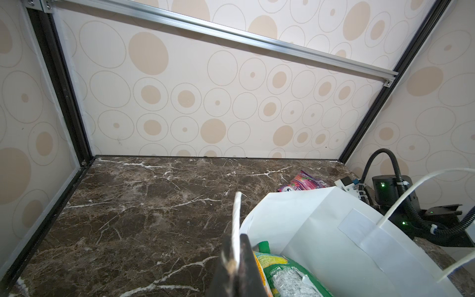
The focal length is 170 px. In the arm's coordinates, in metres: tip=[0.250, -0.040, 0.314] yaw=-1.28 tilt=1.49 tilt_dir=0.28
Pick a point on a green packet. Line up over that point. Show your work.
Green packet: pixel (291, 281)
Where the gripper would land: (234, 244)
Offset right in the image ≈ 0.097 m
Offset up in the image ≈ 0.040 m (measured parallel to the ground, though from here the point appears below the landing spot)
Image right, in the arm's axes = (cos(yaw), sin(yaw)) = (cos(-1.28), sin(-1.28)) = (0.287, -0.958)
Image up, in the arm's axes = (-sin(yaw), cos(yaw)) = (0.958, 0.287)
Move = offset right × image right + offset up × image up = 0.097 × (0.287, -0.958) + 0.040 × (0.958, 0.287) = (0.066, -0.081) m
Goal = tip + move = (0.250, -0.040) + (0.066, -0.081) = (0.316, -0.121) m
Length of the move = √(0.066² + (-0.081)²) = 0.104 m
Already lined up (within 0.02 m)? 0.104 ≥ 0.02, so no
